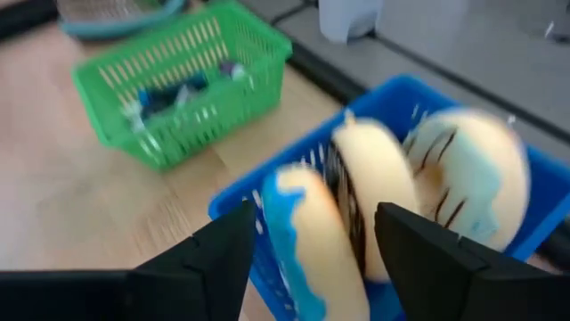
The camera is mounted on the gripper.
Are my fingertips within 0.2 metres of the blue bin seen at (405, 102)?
yes
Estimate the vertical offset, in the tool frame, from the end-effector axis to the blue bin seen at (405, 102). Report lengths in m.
up 0.03 metres
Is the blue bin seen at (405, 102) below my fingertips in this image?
no
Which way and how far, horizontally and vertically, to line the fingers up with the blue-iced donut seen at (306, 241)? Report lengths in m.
left 0.00 metres, then down 0.01 metres
